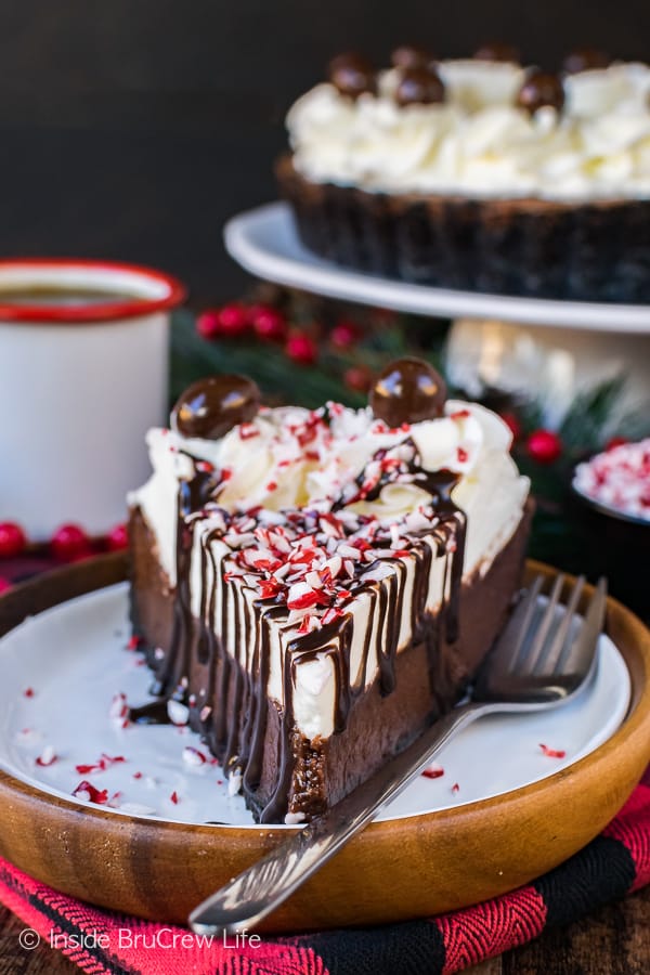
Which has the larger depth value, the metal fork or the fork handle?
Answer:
The metal fork
